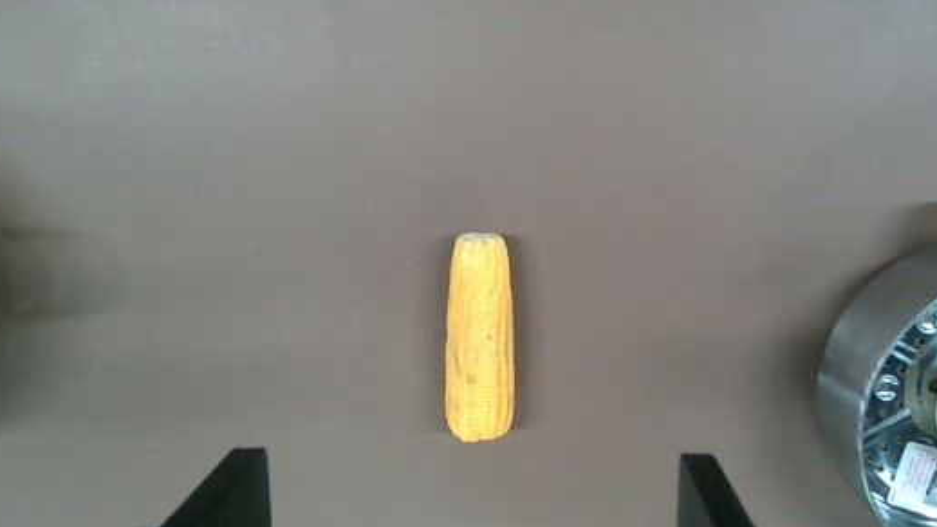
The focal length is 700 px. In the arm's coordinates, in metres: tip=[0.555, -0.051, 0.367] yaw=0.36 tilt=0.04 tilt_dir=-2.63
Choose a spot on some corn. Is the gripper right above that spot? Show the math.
Corn: pixel (479, 313)
Spot straight below the gripper: (526, 233)
Error right in the picture ≈ -0.034 m
Error up in the picture ≈ -0.051 m
Picture right, in the arm's axes = (cos(yaw), sin(yaw)) = (cos(0.36), sin(0.36)) = (0.936, 0.352)
Picture up, in the arm's axes = (-sin(yaw), cos(yaw)) = (-0.352, 0.936)
Move = error right × picture right + error up × picture up = -0.034 × (0.936, 0.352) + (-0.051) × (-0.352, 0.936) = (-0.014, -0.060) m
New position = tip + move = (0.555, -0.051) + (-0.014, -0.060) = (0.541, -0.111) m
Length of the move = √((-0.014)² + (-0.060)²) = 0.062 m
Lined up (within 0.02 m)? 0.062 ≥ 0.02, so no
